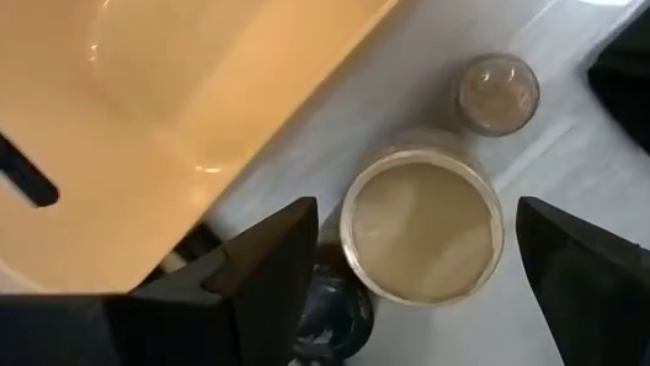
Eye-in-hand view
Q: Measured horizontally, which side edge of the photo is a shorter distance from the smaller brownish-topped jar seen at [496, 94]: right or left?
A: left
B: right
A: B
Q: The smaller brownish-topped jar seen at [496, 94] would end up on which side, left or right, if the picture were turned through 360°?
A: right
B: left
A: A
